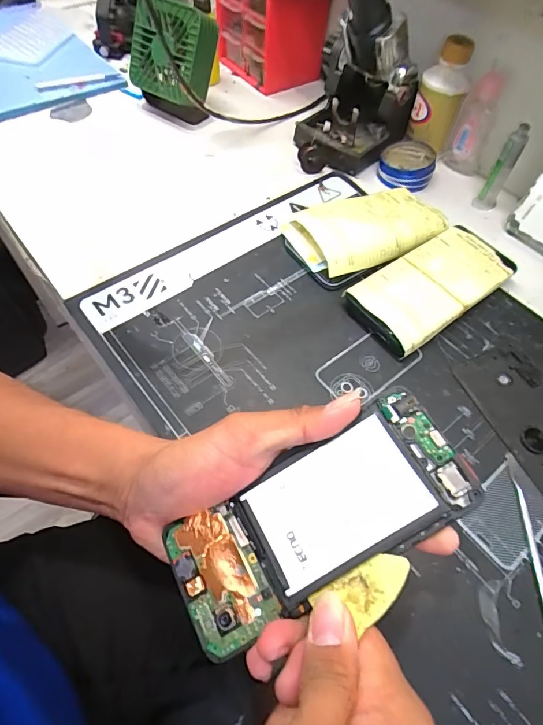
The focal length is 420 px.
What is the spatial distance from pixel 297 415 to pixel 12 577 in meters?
0.317

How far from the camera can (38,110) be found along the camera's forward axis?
519mm

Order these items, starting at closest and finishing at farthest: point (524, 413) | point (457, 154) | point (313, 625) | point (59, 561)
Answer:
1. point (313, 625)
2. point (524, 413)
3. point (59, 561)
4. point (457, 154)

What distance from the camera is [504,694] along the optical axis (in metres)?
0.240

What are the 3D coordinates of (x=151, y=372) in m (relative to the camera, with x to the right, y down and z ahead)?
(-0.096, 0.008, 0.338)

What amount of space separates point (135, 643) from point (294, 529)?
0.260 metres

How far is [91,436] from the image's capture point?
0.255 m

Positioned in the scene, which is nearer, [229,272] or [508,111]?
[229,272]

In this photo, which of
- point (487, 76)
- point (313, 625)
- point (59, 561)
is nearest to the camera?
point (313, 625)

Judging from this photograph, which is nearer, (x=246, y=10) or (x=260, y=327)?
(x=260, y=327)

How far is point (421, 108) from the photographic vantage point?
471 millimetres

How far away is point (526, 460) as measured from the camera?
31.3 centimetres

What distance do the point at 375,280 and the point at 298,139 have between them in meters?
0.242

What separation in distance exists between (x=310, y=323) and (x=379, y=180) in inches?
9.25

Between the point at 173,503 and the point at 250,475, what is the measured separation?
0.138 feet

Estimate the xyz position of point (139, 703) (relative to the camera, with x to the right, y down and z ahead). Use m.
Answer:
(-0.123, 0.318, 0.395)

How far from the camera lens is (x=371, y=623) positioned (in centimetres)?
19.5

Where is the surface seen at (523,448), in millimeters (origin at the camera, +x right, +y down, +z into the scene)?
(189, 64, 318)

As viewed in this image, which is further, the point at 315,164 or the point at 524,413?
the point at 315,164

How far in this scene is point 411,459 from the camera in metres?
0.221

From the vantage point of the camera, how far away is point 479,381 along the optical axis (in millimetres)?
351

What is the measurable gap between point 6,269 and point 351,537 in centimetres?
121.4

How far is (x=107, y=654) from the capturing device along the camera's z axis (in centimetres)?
36.9
